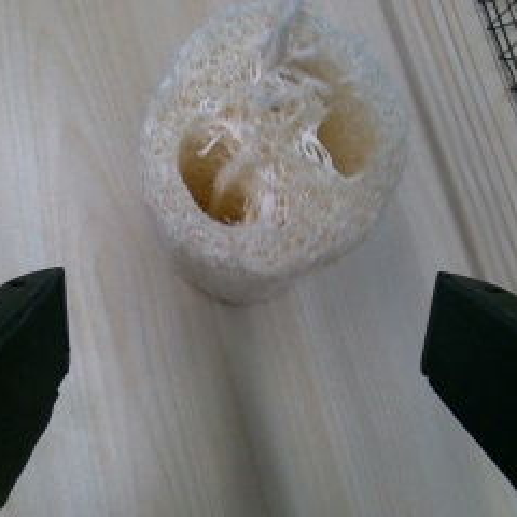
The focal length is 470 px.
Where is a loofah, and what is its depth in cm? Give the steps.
Position in the image: (274, 136)
Edge pixels: (154, 213), (380, 71)
Size in pixels = sqrt((380 - 154)**2 + (213 - 71)**2) = 267 px
True size ~ 5.8 cm
Distance from the camera = focal length * true size / size in pixels = 470 * 5.8 / 267 = 10.2 cm
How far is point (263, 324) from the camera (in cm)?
17.8
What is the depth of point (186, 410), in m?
0.174
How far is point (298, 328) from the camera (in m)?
0.178
